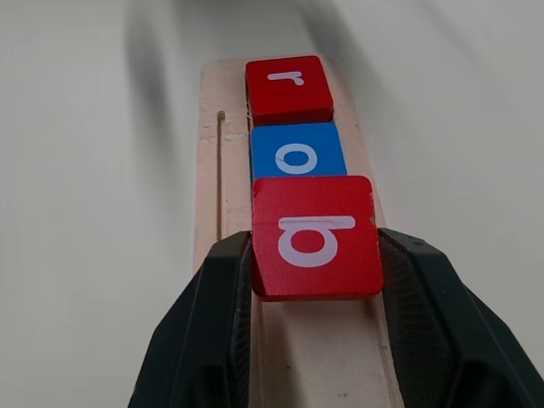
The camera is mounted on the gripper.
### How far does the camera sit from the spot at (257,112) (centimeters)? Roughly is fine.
~14 centimeters.

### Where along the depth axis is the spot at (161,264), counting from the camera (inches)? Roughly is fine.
~5 inches.

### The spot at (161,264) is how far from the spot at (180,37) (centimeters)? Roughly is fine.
~12 centimeters.

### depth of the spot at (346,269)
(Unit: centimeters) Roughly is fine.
~9 centimeters.

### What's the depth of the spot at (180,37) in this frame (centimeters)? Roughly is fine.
~20 centimeters.

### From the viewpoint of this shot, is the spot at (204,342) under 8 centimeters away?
Yes.

